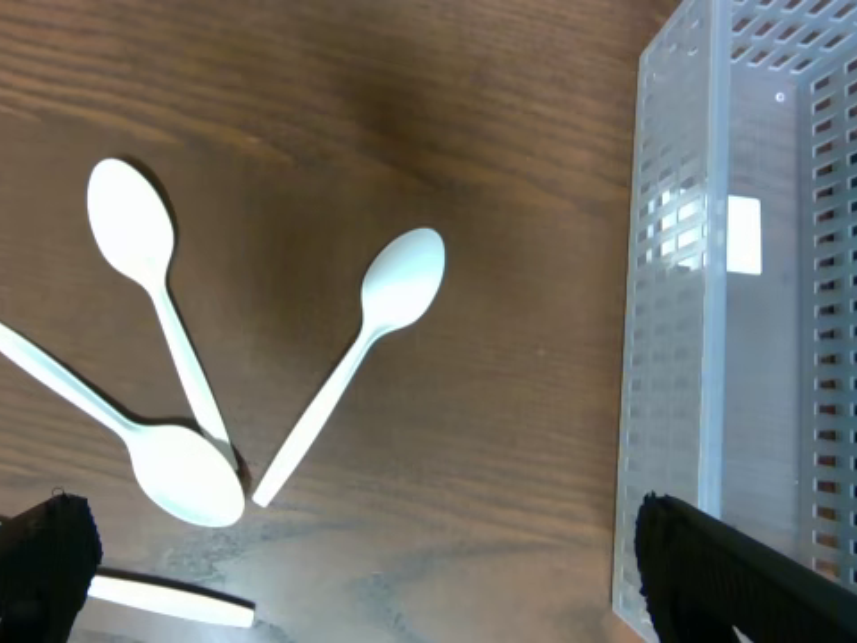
**is it lined up with the white plastic spoon at (404, 274) within 3 cm or not
Reply YES or NO.**
NO

**What's the approach distance from the fingertips to the white plastic spoon at (404, 274) in cm?**
21.9 cm

**Can you confirm the white handle at (24, 354) lies to the right of the end effector? Reply YES or NO.**
NO

**How far in front of the end effector tip, along its axis, is the white handle at (24, 354) in cm?**
18.1 cm

